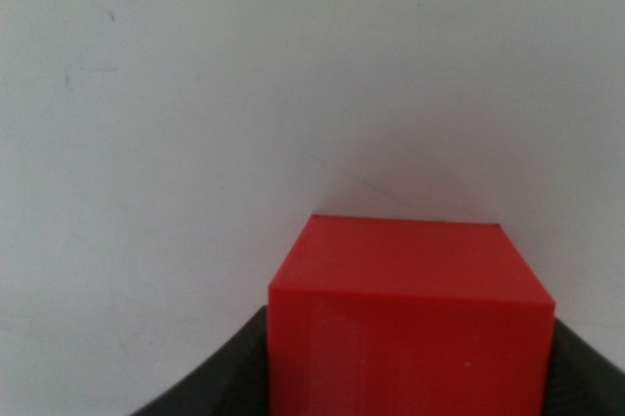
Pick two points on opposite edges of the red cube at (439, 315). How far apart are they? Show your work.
Actual span ≈ 5.2 cm
Endpoints: (269, 315), (553, 315)
Span in pixels = 553 - 269 = 284 px
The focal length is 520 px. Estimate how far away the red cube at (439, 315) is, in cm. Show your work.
Distance = focal length × actual span / span in pixels = 520 × 5.2 / 284 = 9.5 cm
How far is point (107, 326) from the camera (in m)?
0.146
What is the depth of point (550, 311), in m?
0.095
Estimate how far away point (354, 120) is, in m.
0.133
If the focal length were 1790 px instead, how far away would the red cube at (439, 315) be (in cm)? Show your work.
Distance = focal length × actual span / span in pixels = 1790 × 5.2 / 284 = 32.8 cm
